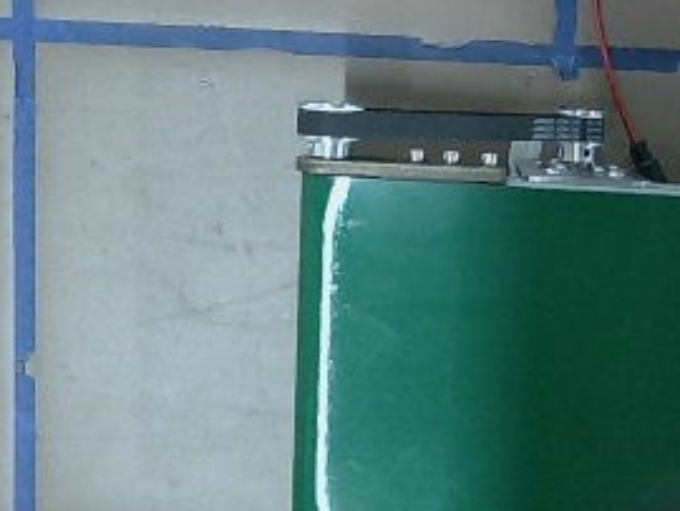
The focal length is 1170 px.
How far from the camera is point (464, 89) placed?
513 mm

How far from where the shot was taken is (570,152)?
0.475 meters

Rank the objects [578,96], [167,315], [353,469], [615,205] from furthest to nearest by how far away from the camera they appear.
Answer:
[167,315]
[578,96]
[353,469]
[615,205]

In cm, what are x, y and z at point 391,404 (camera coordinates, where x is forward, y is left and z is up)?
(47.1, -2.1, -6.0)

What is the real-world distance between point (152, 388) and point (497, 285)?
0.602 ft

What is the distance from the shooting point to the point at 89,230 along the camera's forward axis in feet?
1.773

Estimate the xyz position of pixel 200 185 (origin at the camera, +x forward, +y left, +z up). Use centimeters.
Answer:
(53.2, 6.3, 3.2)

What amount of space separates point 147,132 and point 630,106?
0.216 m

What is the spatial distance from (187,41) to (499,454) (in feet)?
0.738

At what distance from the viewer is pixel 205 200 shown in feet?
1.747

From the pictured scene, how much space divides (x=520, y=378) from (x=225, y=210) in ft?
0.518

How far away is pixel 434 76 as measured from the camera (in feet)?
1.683

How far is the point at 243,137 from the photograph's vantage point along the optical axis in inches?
20.70

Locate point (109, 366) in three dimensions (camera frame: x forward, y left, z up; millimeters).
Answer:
(552, 107, -51)

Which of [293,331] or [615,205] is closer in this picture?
[615,205]

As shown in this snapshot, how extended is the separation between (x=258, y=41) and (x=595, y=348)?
7.83 inches

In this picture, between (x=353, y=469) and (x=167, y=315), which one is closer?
(x=353, y=469)

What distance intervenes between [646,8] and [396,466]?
0.223 metres

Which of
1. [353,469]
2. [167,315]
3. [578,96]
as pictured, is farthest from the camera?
[167,315]

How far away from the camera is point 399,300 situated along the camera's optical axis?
0.462 meters

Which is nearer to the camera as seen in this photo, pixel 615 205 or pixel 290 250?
pixel 615 205

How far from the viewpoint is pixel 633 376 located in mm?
459

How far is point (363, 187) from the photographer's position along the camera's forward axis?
455 millimetres
